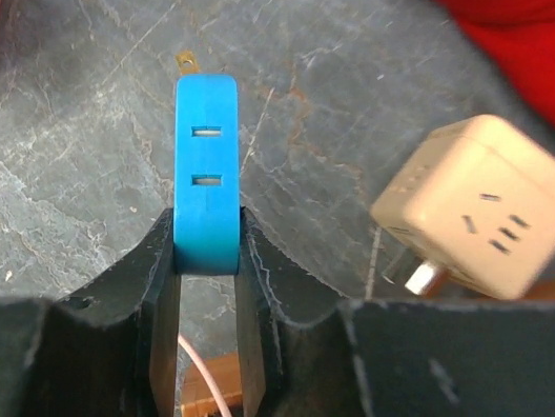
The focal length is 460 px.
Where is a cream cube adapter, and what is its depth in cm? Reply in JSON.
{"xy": [482, 203], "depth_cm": 17.8}
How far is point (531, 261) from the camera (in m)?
0.175
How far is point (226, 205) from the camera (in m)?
0.115
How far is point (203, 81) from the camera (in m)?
0.123
